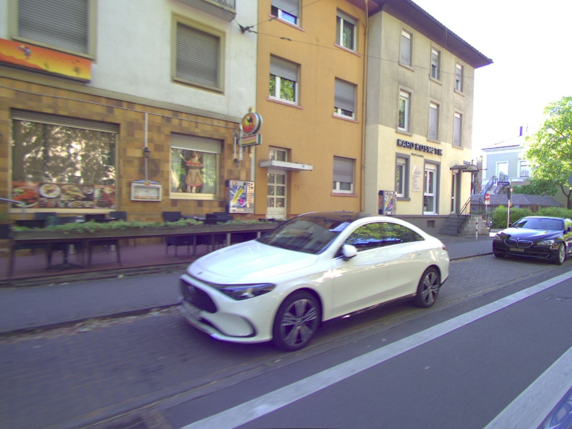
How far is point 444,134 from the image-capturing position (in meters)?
18.3

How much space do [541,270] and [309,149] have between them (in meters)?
8.25

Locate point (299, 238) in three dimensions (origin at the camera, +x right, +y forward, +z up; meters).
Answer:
(0.22, 5.84, -0.38)

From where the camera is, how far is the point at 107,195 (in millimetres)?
9568

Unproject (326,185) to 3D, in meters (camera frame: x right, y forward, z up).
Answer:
(1.66, 14.22, 1.14)

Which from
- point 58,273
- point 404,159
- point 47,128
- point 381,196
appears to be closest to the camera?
point 58,273

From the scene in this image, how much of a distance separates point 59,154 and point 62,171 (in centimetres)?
39

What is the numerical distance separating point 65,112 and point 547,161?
4220 cm

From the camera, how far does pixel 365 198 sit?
15549 mm

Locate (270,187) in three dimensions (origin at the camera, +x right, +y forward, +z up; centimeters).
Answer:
(-54, 1281, 93)

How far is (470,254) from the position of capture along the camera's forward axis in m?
11.0

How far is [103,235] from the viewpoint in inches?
250

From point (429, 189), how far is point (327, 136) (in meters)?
7.38

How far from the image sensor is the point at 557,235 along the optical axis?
1002 centimetres

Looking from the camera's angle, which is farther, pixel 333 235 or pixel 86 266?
pixel 86 266

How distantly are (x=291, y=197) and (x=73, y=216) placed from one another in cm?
743

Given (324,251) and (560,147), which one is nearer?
(324,251)

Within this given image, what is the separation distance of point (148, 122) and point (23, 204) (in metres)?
3.49

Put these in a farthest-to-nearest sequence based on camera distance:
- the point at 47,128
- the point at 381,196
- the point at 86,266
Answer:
the point at 381,196
the point at 47,128
the point at 86,266

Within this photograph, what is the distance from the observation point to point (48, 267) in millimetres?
6276

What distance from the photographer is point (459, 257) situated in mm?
10557

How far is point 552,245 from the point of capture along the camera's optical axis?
995 cm

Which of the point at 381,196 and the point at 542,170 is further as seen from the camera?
the point at 542,170
